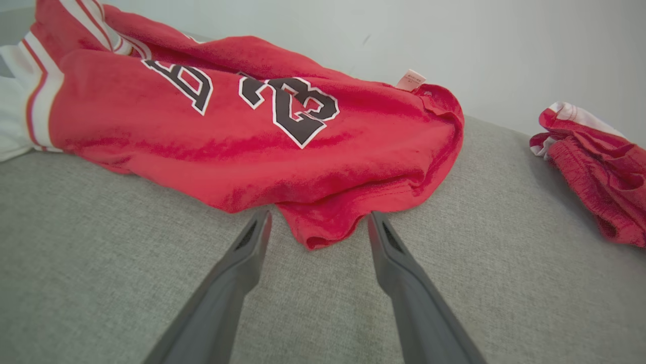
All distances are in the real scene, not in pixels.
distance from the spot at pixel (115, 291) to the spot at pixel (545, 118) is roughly 410mm
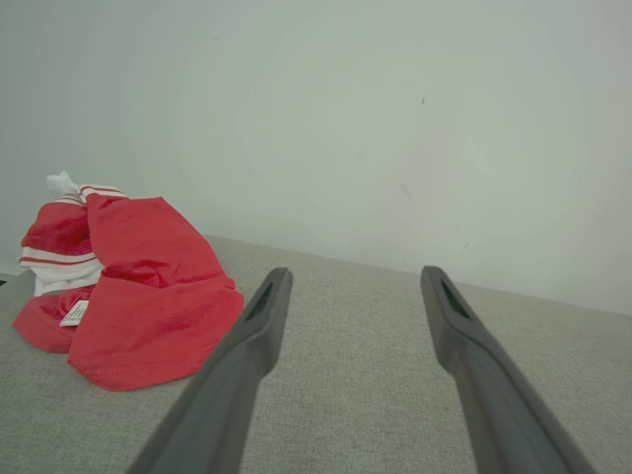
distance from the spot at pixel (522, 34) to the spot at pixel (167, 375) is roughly 664mm
